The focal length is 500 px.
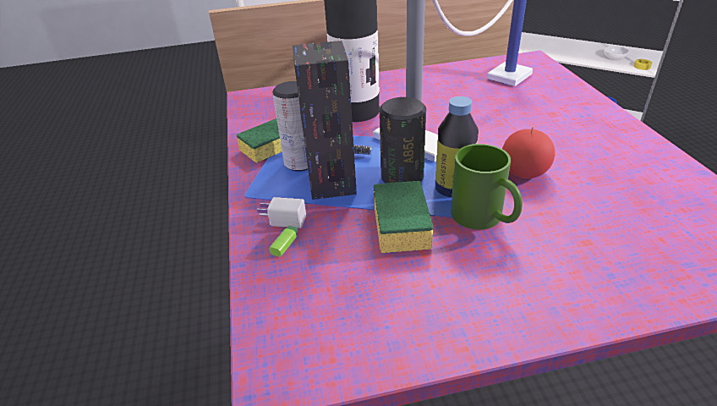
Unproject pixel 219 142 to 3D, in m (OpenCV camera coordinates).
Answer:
(-0.707, -0.307, 2.551)

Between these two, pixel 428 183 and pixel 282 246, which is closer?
pixel 282 246

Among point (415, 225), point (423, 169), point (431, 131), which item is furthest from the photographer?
point (431, 131)

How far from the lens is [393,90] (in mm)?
1029

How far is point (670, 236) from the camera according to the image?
0.65 meters

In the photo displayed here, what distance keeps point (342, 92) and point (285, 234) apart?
0.20 meters

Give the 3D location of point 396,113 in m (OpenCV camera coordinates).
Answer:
(0.051, -0.122, 0.686)

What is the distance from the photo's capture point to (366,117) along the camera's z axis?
92.7 centimetres

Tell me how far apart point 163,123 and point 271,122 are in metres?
2.10

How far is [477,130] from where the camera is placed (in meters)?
0.68

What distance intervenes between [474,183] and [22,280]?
1844 mm

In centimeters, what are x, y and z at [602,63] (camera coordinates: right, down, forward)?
(89.0, -50.7, 183.2)

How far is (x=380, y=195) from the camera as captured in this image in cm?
67.9

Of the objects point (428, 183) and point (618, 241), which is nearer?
point (618, 241)

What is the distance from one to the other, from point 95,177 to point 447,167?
213.5 cm

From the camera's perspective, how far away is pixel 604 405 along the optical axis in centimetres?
134.1

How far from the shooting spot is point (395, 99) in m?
0.72

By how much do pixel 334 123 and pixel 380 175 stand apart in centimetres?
14.6

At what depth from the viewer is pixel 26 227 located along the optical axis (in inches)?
81.68

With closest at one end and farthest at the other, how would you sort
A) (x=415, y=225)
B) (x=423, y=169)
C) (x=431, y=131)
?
1. (x=415, y=225)
2. (x=423, y=169)
3. (x=431, y=131)

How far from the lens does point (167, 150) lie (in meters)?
2.51

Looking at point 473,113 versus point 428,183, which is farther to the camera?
point 473,113

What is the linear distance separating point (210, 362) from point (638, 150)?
1268mm
